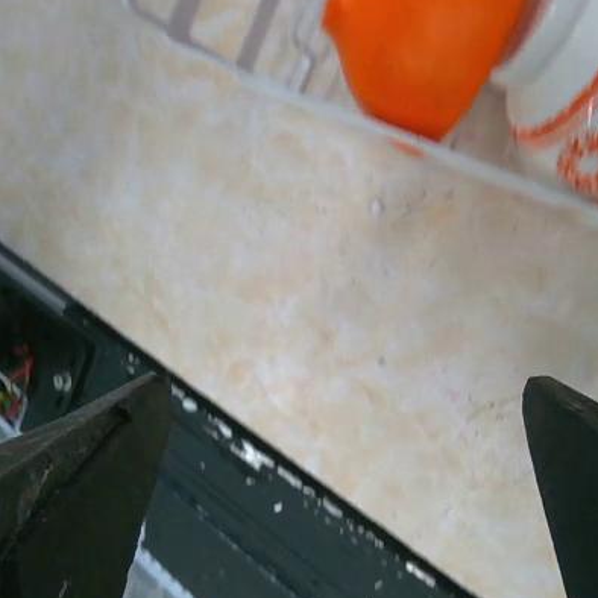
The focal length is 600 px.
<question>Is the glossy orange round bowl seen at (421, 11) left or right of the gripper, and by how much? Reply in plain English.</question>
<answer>Measured sideways from the fingers, the position of the glossy orange round bowl seen at (421, 11) is 2.4 centimetres right.</answer>
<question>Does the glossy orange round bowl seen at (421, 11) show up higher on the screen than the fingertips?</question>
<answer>Yes.</answer>
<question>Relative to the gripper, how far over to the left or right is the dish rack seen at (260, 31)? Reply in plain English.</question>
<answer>The left/right displacement of the dish rack seen at (260, 31) relative to the tool tip is 6.3 centimetres left.</answer>
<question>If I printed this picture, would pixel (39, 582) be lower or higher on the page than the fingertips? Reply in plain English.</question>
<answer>In the picture, pixel (39, 582) appears lower than the fingertips.</answer>
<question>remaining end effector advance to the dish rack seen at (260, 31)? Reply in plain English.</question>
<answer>Depth-wise, along the approach, the dish rack seen at (260, 31) lies in front of the fingers by 31.0 centimetres.</answer>
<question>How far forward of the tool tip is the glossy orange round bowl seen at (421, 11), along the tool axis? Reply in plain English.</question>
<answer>Counting only the direction the gripper points, the glossy orange round bowl seen at (421, 11) is ahead of the jaw tips by 12.8 centimetres.</answer>
